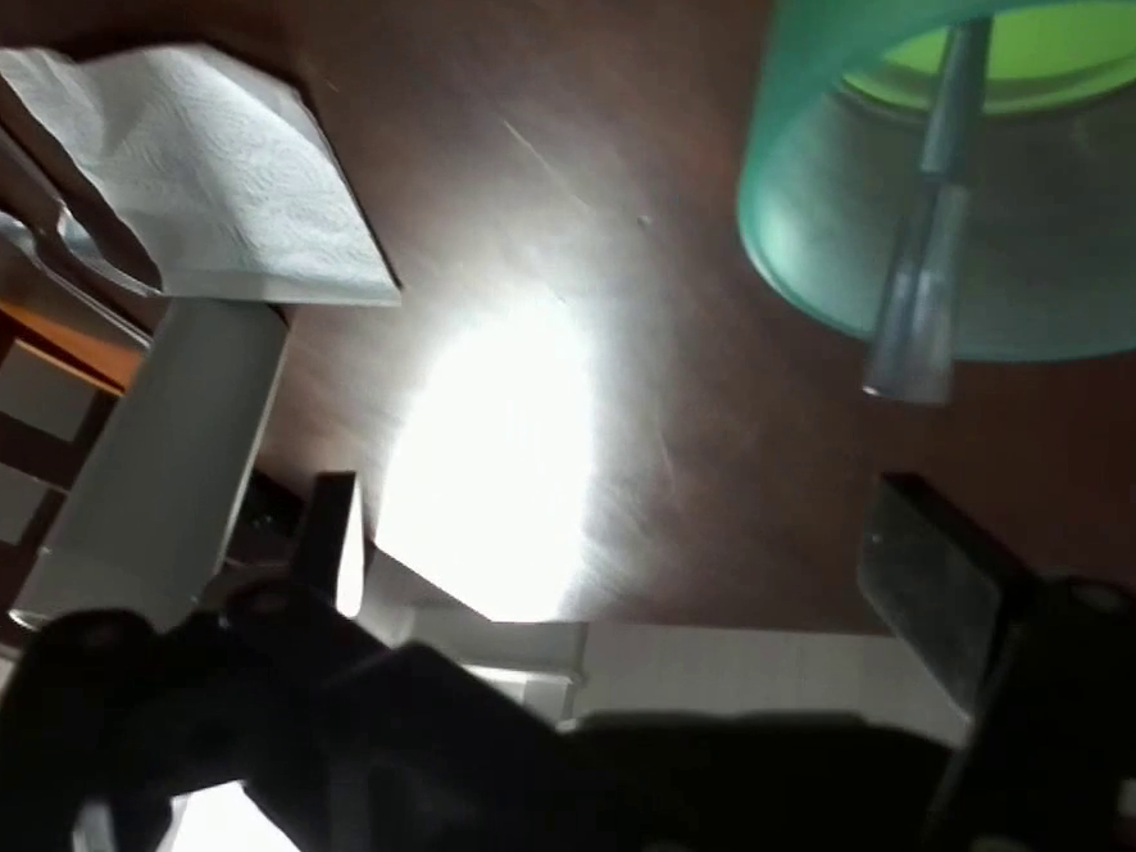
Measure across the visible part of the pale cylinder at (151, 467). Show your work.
Real span: about 8.3 cm
Edge pixels: (98, 441), (238, 511)
Apparent span = sqrt((238 - 98)^2 + (511 - 441)^2) = 157 px
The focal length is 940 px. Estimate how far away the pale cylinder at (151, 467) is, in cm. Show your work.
Distance from the camera = focal length * real span / apparent span = 940 * 8.3 / 157 = 49.7 cm
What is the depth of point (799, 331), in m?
0.446
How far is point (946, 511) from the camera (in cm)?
13.9
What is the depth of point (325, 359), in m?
0.593
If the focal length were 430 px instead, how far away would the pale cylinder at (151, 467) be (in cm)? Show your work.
Distance from the camera = focal length * real span / apparent span = 430 * 8.3 / 157 = 22.7 cm
